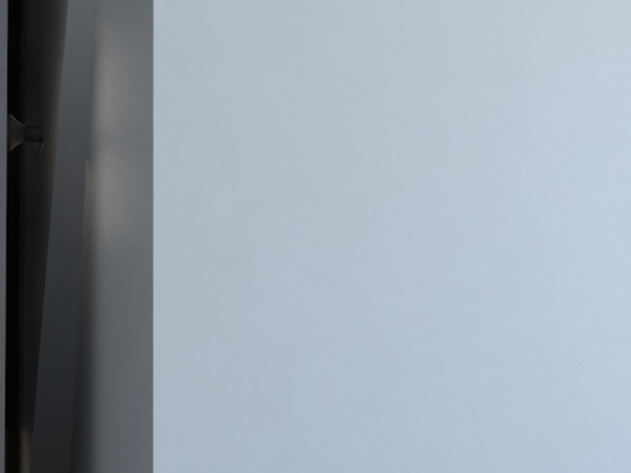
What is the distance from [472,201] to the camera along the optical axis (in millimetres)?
1057

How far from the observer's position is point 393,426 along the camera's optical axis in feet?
3.29

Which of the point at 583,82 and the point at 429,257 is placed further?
the point at 583,82

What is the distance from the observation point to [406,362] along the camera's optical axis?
1.01 meters

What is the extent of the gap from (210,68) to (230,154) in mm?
90

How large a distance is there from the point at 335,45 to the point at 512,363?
1.36 ft

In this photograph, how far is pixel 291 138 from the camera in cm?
99

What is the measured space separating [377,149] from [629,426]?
47 cm

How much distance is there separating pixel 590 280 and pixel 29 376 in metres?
1.42

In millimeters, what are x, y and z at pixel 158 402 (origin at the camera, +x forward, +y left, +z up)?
(919, 156, -165)

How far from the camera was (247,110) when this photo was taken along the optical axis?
3.19 ft

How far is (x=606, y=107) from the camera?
113 centimetres

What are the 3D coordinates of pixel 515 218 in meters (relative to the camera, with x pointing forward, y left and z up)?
(1.08, -0.24, 0.02)

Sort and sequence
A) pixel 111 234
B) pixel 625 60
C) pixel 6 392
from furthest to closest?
pixel 6 392 > pixel 111 234 > pixel 625 60

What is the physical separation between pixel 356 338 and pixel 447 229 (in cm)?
17

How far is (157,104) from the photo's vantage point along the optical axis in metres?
0.94

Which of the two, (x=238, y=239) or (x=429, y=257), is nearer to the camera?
(x=238, y=239)

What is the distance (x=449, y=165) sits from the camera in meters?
1.05

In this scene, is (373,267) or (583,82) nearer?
(373,267)

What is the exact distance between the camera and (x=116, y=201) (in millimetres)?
1245

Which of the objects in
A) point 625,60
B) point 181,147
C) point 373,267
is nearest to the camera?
point 181,147

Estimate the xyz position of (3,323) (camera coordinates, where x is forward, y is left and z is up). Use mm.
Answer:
(1437, 479, -135)

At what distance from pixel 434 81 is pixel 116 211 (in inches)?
18.4
